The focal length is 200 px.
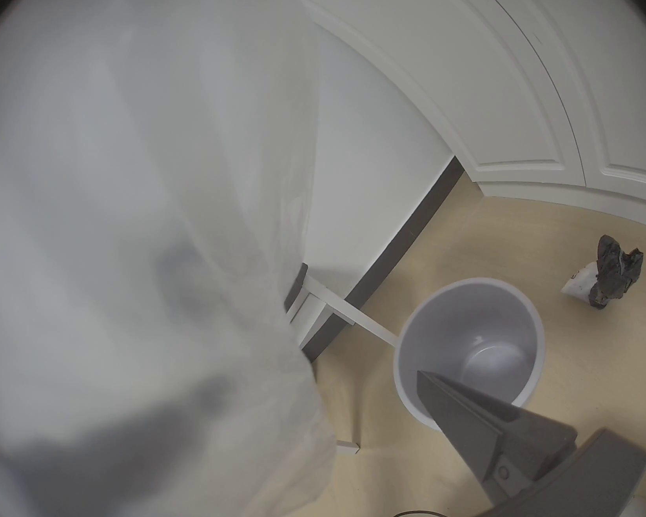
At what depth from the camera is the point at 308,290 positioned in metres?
0.379

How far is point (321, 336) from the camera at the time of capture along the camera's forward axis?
86.6cm

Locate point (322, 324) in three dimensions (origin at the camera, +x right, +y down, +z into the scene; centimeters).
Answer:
(0.0, 28.6, 85.2)

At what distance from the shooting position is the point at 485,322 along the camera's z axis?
31.8cm

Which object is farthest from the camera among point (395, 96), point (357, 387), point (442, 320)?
point (395, 96)

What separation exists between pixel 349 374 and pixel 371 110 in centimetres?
101.5

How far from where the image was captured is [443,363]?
351mm

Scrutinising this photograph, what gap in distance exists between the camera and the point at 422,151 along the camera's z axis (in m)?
0.771

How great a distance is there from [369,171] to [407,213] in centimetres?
24.1

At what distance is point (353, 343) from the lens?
770mm

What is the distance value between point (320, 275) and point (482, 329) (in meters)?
0.593

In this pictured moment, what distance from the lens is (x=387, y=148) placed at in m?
0.742

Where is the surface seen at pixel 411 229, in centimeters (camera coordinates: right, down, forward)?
(38.4, -13.2, 84.3)

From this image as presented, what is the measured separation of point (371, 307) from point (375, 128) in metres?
0.730

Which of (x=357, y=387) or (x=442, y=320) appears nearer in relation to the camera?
(x=442, y=320)

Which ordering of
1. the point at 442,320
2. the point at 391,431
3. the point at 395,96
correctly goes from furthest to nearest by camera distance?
1. the point at 395,96
2. the point at 391,431
3. the point at 442,320

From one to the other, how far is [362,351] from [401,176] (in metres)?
0.712

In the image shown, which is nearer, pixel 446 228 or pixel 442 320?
pixel 442 320

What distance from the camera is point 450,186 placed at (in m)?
0.830

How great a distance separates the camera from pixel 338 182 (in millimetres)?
739

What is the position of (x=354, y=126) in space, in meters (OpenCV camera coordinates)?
(0.120, -0.503, 0.697)

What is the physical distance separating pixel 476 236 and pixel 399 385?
1.910ft

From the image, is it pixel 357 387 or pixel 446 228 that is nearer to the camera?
pixel 357 387
